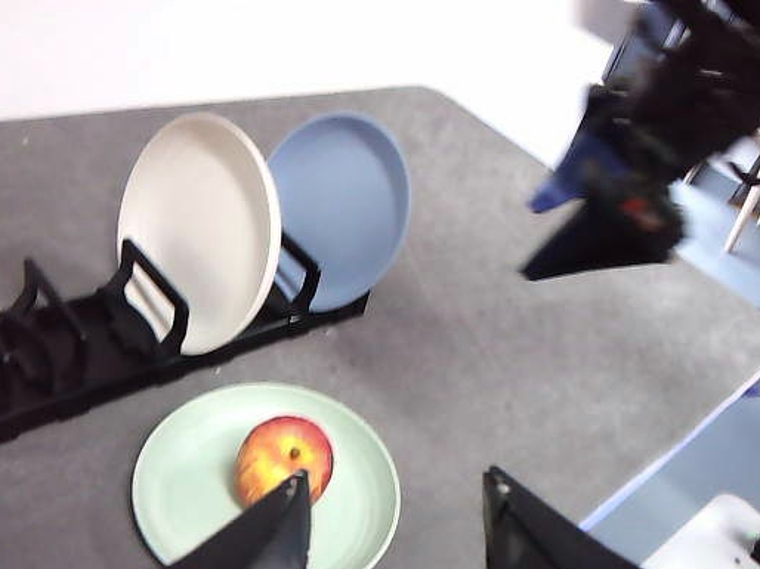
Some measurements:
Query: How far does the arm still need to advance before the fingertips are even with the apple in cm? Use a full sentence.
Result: Counting only the direction the gripper points, the apple is ahead of the jaw tips by 34 cm.
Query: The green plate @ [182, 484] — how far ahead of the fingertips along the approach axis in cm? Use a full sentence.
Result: The axial distance from the jaws to the green plate is 34 cm.
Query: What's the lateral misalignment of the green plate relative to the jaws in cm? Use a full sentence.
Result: For the fingers to line up with the green plate, the hand should shift 17 cm left.
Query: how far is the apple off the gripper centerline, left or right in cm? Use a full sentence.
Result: To line the gripper up with the apple, it needs to move 8 cm left.
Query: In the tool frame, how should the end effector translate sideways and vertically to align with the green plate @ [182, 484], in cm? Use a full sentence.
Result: To center the green plate @ [182, 484] on the tool axis, the gripper moves 17 cm left and 20 cm down.
